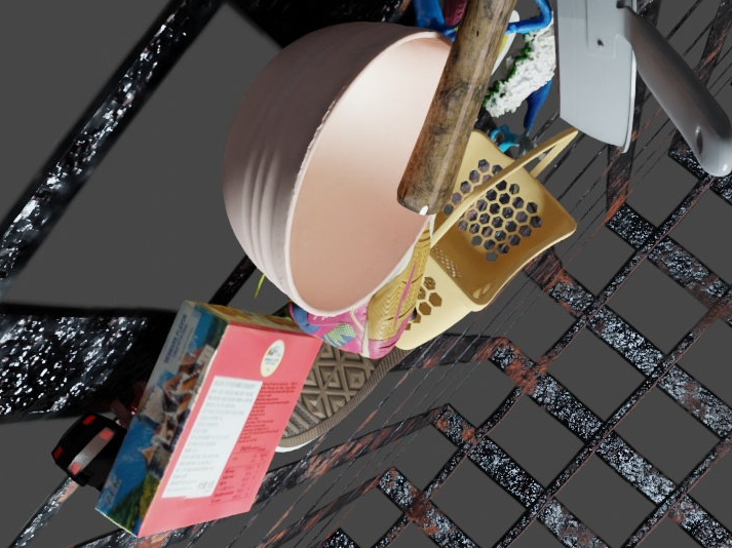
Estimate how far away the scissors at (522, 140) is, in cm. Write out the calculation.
Edge pixels: (493, 141), (552, 84)
Real size across the line of sight ≈ 7.3 cm
Size in pixels = √((552 − 493)² + (141 − 84)²) = 82 px
Focal length ≈ 940 px
Distance = focal length × real size ÷ size in pixels = 940 × 7.3 ÷ 82 = 83.7 cm
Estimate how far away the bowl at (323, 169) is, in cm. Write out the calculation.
Edge pixels: (338, 24), (338, 313)
Real size across the line of sight ≈ 14.5 cm
Size in pixels = 313 − 24 = 289 px
Distance = focal length × real size ÷ size in pixels = 940 × 14.5 ÷ 289 = 47.2 cm
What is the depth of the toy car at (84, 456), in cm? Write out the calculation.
Edge pixels: (107, 416), (77, 484)
Real size across the line of sight ≈ 4.8 cm
Size in pixels = √((107 − 77)² + (484 − 416)²) = 74 px
Distance = focal length × real size ÷ size in pixels = 940 × 4.8 ÷ 74 = 61.0 cm
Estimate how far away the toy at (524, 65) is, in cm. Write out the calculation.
Edge pixels: (483, 107), (556, 43)
Real size across the line of sight ≈ 7.9 cm
Size in pixels = √((556 − 483)² + (107 − 43)²) = 97 px
Distance = focal length × real size ÷ size in pixels = 940 × 7.9 ÷ 97 = 76.6 cm
